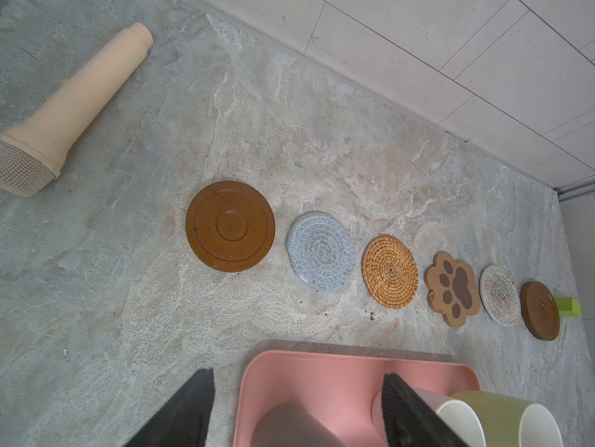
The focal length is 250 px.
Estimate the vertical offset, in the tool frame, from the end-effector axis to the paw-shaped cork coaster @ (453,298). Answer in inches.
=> Down: 7.6 in.
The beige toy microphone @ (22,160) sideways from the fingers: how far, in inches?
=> Left: 9.7 in.
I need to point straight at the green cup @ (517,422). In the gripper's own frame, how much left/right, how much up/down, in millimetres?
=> Right: 235 mm and down: 203 mm.
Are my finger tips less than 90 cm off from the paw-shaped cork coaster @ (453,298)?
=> Yes.
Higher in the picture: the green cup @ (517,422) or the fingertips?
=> The fingertips.
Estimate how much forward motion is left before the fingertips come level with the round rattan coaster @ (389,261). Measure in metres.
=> 0.269 m.
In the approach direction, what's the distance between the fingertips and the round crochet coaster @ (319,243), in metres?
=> 0.247 m.
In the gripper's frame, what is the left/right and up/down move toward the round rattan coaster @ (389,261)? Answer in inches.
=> Right: 5.4 in and down: 4.9 in.
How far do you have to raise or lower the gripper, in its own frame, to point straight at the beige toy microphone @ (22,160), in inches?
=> Up: 1.7 in.
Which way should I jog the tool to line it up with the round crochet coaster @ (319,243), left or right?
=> Right.
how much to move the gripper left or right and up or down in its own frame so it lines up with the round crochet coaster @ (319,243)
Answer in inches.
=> Right: 1.0 in and down: 3.2 in.
